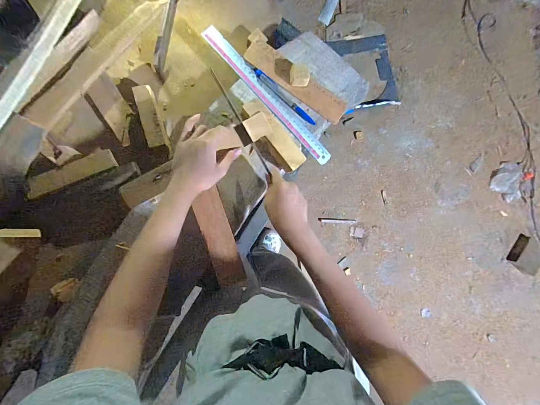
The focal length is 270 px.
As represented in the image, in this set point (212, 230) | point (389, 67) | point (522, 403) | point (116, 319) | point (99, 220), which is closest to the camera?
point (116, 319)

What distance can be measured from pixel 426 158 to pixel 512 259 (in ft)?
2.455

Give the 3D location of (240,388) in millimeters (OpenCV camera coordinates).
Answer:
(-29, 180, 260)

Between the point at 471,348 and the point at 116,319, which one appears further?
the point at 471,348

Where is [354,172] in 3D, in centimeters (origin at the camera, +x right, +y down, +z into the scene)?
(41.0, -14.6, 131.6)

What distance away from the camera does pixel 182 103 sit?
1.753 feet

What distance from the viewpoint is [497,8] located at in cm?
151.9

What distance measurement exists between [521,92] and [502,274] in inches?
40.88

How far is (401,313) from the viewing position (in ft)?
4.495

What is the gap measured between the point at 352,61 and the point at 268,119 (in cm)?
109.1

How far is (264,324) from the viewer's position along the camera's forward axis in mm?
380

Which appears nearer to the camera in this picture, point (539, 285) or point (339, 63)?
point (339, 63)

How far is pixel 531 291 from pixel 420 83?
1284 millimetres

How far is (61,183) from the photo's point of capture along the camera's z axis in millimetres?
475

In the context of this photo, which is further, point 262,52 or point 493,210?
point 493,210

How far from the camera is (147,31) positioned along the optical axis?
50.8 centimetres

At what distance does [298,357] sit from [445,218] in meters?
1.417

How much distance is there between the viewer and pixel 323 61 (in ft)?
1.693

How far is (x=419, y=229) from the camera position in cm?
139.7

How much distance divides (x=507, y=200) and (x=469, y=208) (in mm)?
237

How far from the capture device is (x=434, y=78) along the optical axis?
1.409m

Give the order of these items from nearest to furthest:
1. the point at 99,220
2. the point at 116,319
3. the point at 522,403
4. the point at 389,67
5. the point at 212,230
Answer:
1. the point at 116,319
2. the point at 212,230
3. the point at 99,220
4. the point at 389,67
5. the point at 522,403

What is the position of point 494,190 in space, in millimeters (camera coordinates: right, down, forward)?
(1220, -67, 1465)
